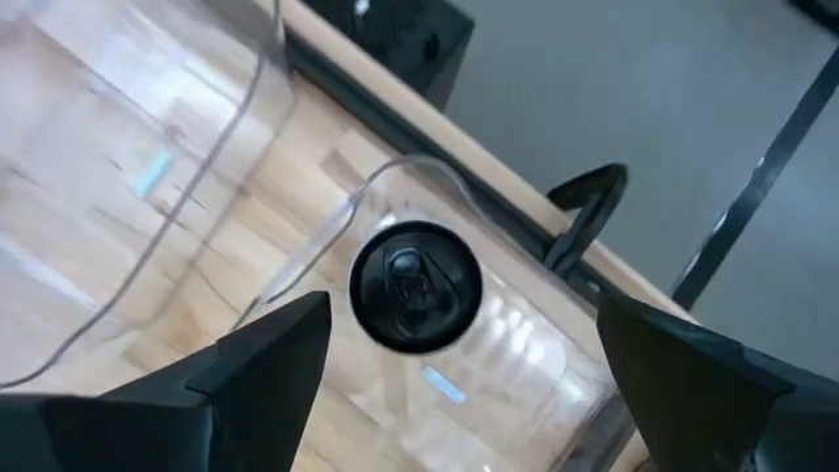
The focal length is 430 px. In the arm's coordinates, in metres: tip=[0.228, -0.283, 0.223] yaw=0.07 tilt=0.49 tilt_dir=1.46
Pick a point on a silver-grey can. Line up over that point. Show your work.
Silver-grey can: at (416, 285)
Going straight down, the gripper lands at: (438, 304)
Offset right in the picture: about -0.008 m
Offset up in the picture: about 0.008 m
Picture right, in the arm's axes = (cos(yaw), sin(yaw)) = (cos(0.07), sin(0.07)) = (0.998, 0.070)
Picture up, in the arm's axes = (-sin(yaw), cos(yaw)) = (-0.070, 0.998)
Move = offset right * picture right + offset up * picture up = -0.008 * (0.998, 0.070) + 0.008 * (-0.070, 0.998) = (-0.009, 0.007) m
Goal = tip + move = (0.228, -0.283) + (-0.009, 0.007) = (0.219, -0.276) m
Length of the move = sqrt((-0.009)^2 + 0.007^2) = 0.011 m
Lined up before the move (within 0.02 m)? 0.011 < 0.02, so yes
